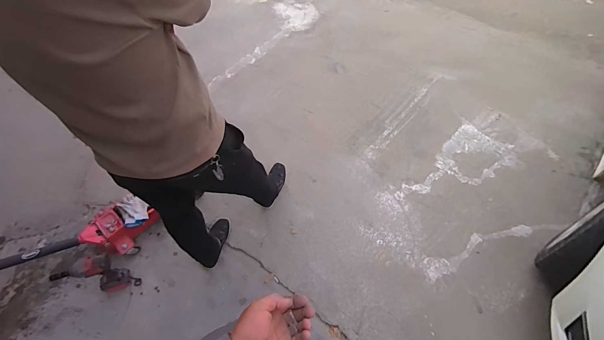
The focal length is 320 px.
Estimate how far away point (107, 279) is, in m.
1.43
